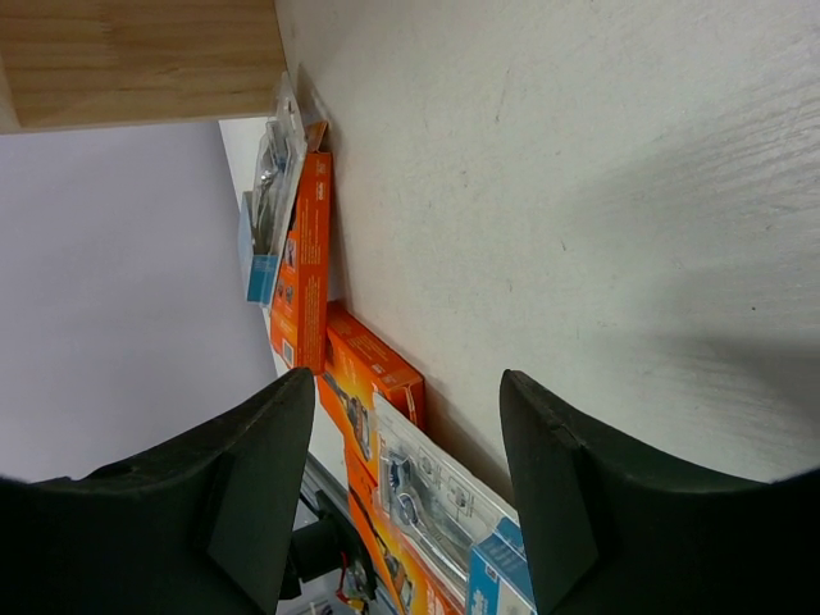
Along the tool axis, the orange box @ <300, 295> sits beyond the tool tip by 17.4 cm.
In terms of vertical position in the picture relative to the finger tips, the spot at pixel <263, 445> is further down.
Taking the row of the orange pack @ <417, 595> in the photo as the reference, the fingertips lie above it.
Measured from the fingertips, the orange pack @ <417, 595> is 27.1 cm away.
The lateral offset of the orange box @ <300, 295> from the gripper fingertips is 7.9 cm to the left.
